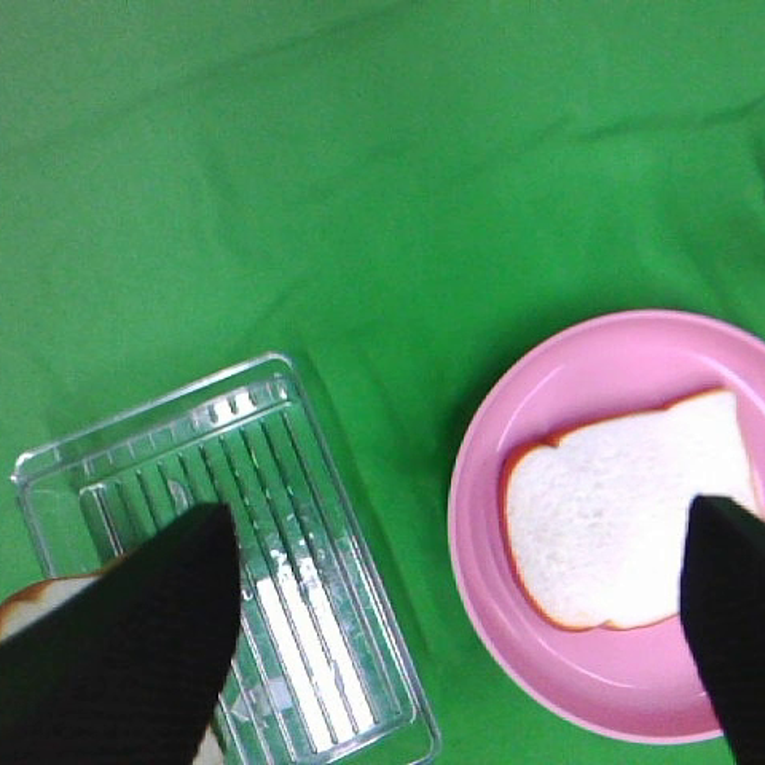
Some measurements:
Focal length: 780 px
Operator: How far in front of the end effector tip, along its axis, is the plate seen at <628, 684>?
1) 0.105 m
2) 0.211 m
Robot: 2
Operator: Measure how far the bread slice seen at <596, 494> is from the gripper's fingertips.
1) 0.533 m
2) 0.296 m
3) 0.092 m
4) 0.165 m
Robot: 2
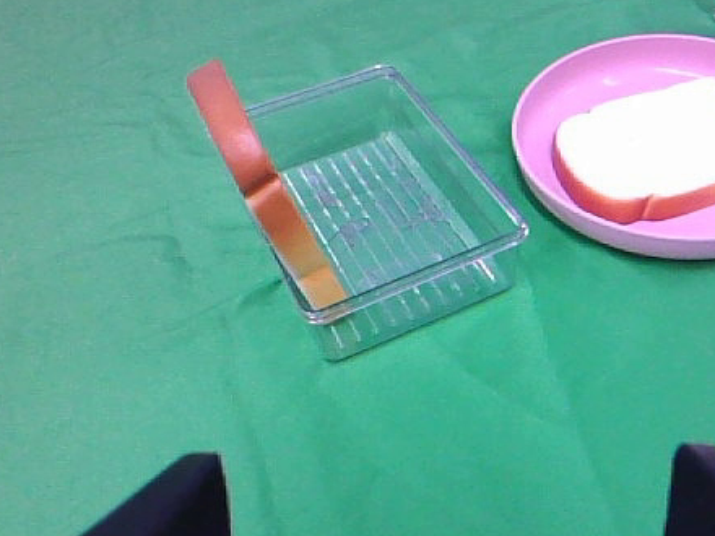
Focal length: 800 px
Operator: How far in front of the end effector tip, along its axis, is the bread slice seen at <668, 151>?
1) 0.577 m
2) 0.199 m
3) 0.405 m
4) 0.284 m
Robot: 3
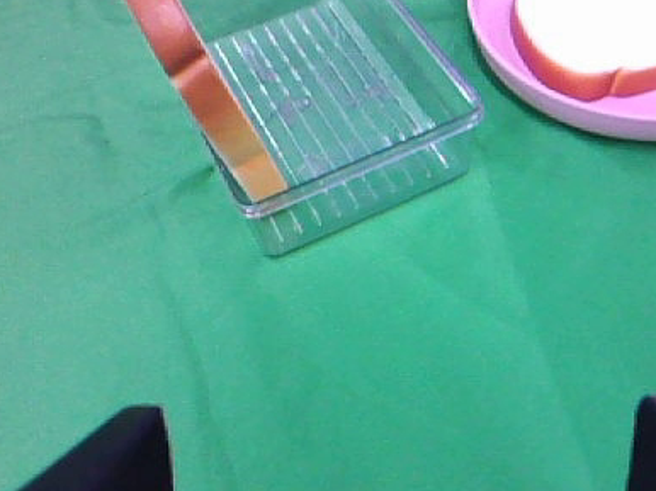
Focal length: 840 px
Operator: How far in front of the end effector tip, along its axis, is the bread slice seen at <631, 21>?
1) 0.390 m
2) 0.268 m
Robot: 1
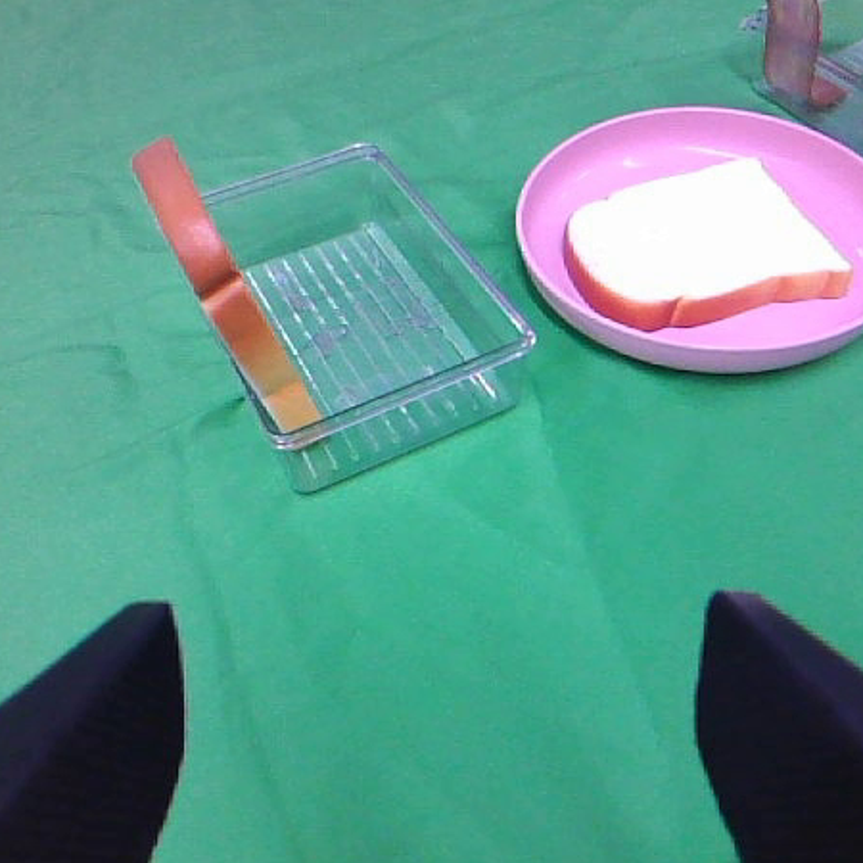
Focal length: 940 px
Operator: How far in front of the end effector tip, along its axis, is the bread slice?
1) 0.723 m
2) 0.405 m
3) 1.294 m
4) 0.226 m
Robot: 2
